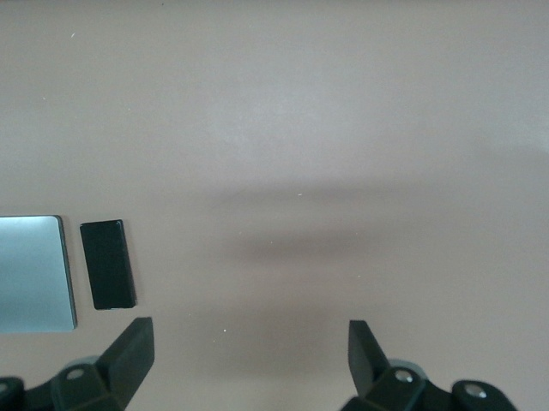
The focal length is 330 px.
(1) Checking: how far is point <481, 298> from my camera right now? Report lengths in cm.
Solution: About 57.1 cm.
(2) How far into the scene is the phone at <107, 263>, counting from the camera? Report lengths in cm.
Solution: Approximately 57.1 cm.
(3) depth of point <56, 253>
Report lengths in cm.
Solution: Around 57.1 cm.
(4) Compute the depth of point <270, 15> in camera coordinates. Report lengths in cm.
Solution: Point <270, 15> sits about 50.6 cm away.
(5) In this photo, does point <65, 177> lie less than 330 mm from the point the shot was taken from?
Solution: No.
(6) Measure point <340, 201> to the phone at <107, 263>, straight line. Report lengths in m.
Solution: ~0.413 m
